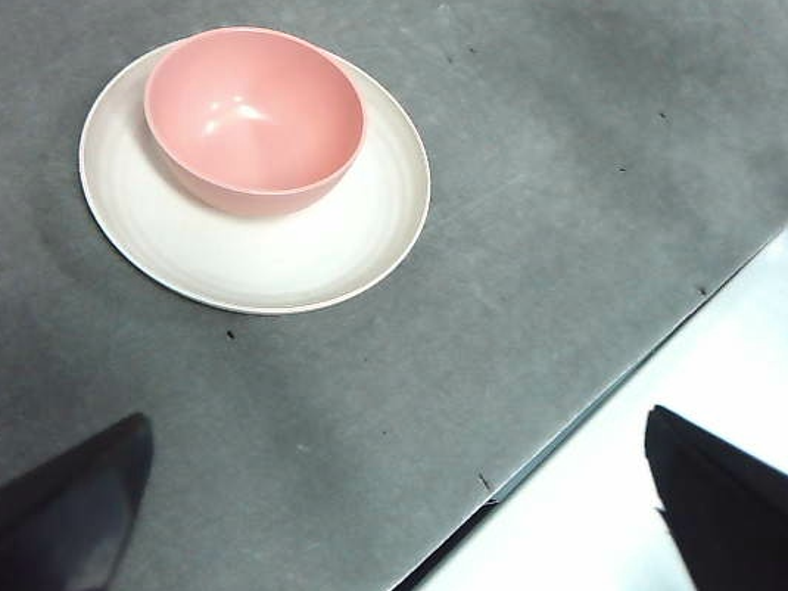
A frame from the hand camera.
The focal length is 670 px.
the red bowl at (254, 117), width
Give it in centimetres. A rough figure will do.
12cm.
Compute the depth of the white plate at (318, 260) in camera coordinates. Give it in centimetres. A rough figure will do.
40cm.
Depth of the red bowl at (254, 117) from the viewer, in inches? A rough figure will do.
17in.
